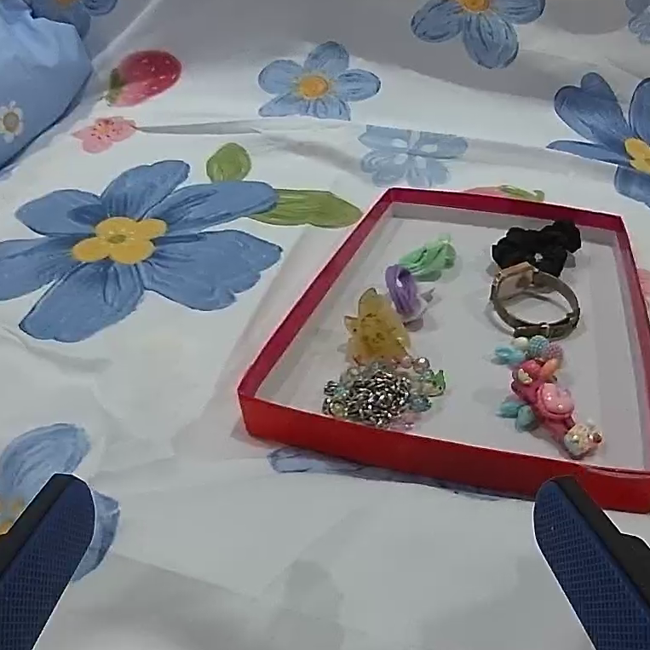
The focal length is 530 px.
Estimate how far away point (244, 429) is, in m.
0.27
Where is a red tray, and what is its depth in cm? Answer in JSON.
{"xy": [451, 460], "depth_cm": 22.1}
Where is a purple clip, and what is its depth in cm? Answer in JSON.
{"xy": [405, 287], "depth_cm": 35.2}
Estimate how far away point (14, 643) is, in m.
0.07
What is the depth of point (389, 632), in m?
0.15
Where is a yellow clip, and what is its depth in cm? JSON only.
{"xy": [378, 328], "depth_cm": 29.6}
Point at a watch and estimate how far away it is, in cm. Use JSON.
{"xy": [536, 300], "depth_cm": 34.8}
